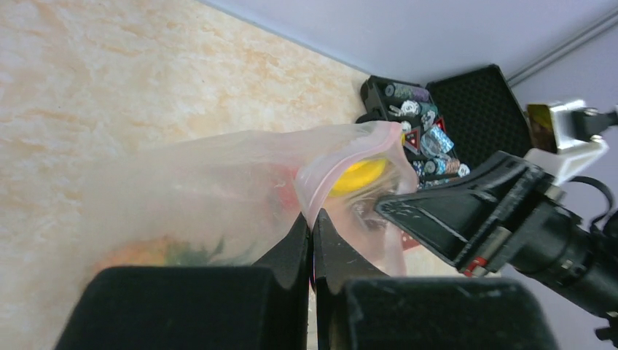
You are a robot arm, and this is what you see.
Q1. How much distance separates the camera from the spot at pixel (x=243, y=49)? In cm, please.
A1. about 63.7 centimeters

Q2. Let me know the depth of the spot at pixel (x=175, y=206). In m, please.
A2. about 0.432 meters

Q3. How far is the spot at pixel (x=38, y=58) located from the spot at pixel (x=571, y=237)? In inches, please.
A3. about 25.3 inches

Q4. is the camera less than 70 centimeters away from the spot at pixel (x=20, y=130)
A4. yep

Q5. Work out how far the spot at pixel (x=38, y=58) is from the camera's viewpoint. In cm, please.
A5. about 42.7 centimeters

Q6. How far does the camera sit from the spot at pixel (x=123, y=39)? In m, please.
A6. about 0.506 meters

